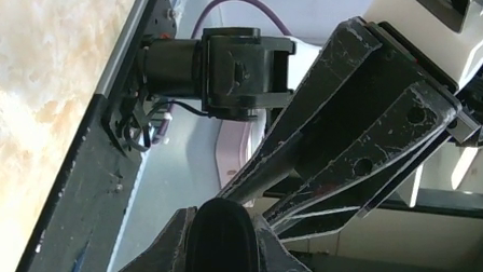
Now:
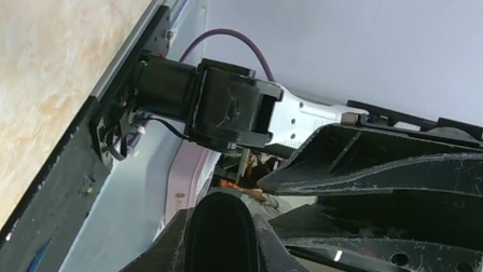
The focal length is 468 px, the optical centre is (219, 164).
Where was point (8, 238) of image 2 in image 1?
[37, 250]
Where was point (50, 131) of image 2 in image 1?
[56, 138]
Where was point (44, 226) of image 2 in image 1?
[77, 231]
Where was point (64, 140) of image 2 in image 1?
[76, 144]
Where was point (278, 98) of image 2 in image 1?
[291, 51]
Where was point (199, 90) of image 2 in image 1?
[207, 62]
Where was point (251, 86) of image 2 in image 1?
[256, 45]
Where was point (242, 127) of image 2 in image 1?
[255, 90]
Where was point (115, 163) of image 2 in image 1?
[144, 155]
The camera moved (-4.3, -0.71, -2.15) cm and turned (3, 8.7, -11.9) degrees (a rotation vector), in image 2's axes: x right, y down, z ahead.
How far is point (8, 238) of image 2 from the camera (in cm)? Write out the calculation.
In image 1: (37, 250)
Lens distortion: small
With the camera's turn undone = (37, 250) rotated by (-3, -8.7, 11.9) degrees = (-71, 232)
Disparity in x = -71 - 8 = -79 px
Pixels from centre = -71 - 219 = -290 px
Depth = (focal length · move right - pixels from centre · move ahead) / disparity = (468 · (-4.3) - (-290) · (-2.15)) / (-79) = (-2012.4 - 623.5) / (-79) = -2635.9 / (-79) = 33.4 cm
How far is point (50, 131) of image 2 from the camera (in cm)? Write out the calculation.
In image 1: (56, 138)
Lens distortion: small
With the camera's turn undone = (56, 138) rotated by (-3, -8.7, 11.9) degrees = (-20, 119)
Disparity in x = -20 - 50 = -70 px
Pixels from centre = -20 - 219 = -239 px
Depth = (focal length · move right - pixels from centre · move ahead) / disparity = (468 · (-4.3) - (-239) · (-2.15)) / (-70) = (-2012.4 - 513.85) / (-70) = -2526.25 / (-70) = 36.1 cm
